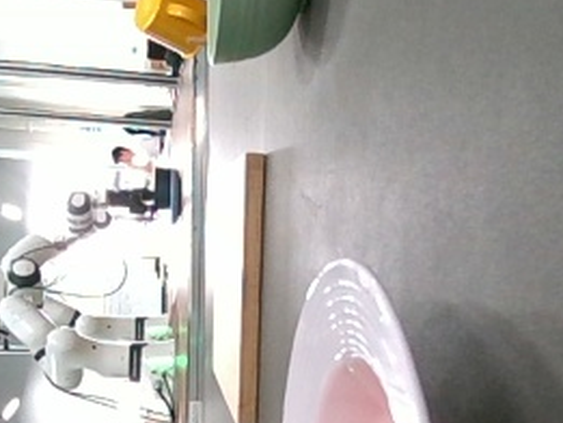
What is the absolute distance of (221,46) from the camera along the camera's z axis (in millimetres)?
540

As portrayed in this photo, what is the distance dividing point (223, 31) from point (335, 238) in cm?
16.5

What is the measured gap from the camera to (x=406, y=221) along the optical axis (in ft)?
1.03

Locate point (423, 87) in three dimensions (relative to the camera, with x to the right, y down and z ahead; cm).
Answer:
(5.2, -4.4, 30.3)

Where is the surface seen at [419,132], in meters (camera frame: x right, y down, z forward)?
(0.050, -0.028, 0.303)

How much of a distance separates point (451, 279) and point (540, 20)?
0.284 ft

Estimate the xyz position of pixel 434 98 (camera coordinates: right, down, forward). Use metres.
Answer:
(0.053, -0.038, 0.288)

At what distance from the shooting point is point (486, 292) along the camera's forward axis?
232 millimetres

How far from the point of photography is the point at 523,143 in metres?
0.21

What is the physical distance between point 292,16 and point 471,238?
13.18 inches

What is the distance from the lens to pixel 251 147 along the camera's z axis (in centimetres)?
80.5

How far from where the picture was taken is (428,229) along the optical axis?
0.29m

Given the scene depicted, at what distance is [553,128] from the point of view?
0.653 feet

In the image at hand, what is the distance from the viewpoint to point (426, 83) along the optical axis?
0.30 m

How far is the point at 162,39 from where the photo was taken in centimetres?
104.7

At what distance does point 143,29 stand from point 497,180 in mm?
856
